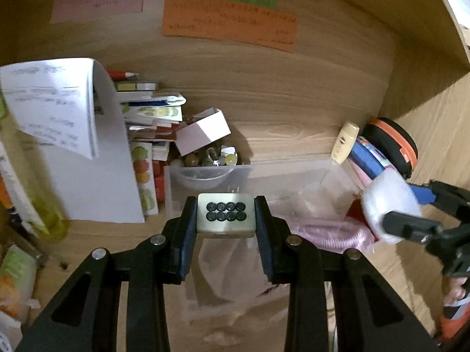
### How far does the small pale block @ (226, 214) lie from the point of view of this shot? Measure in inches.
4 in.

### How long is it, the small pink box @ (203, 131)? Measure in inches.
3 in.

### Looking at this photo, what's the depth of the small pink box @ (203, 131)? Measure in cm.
25 cm.

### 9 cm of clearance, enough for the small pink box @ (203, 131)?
Yes.

